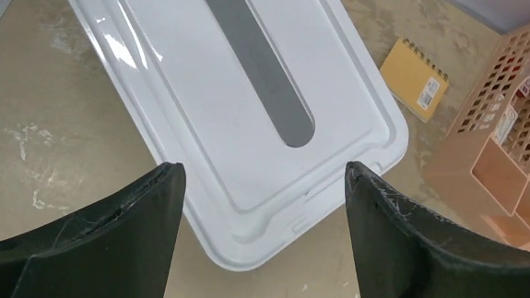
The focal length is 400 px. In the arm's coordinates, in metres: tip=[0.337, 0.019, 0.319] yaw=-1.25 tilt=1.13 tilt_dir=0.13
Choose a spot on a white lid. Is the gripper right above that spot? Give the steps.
White lid: at (206, 3)
Going straight down, the gripper lands at: (192, 188)
Error right in the picture ~ 0.001 m
Error up in the picture ~ 0.145 m
Picture right, in the arm's axes = (cos(yaw), sin(yaw)) = (cos(-1.25), sin(-1.25)) = (0.315, -0.949)
Picture up, in the arm's axes = (-sin(yaw), cos(yaw)) = (0.949, 0.315)
Move = error right * picture right + error up * picture up = 0.001 * (0.315, -0.949) + 0.145 * (0.949, 0.315) = (0.138, 0.045) m
Target = tip + move = (0.337, 0.019) + (0.138, 0.045) = (0.475, 0.064) m
Length of the move = sqrt(0.138**2 + 0.045**2) = 0.145 m
Lined up (within 0.02 m)? 0.145 >= 0.02, so no
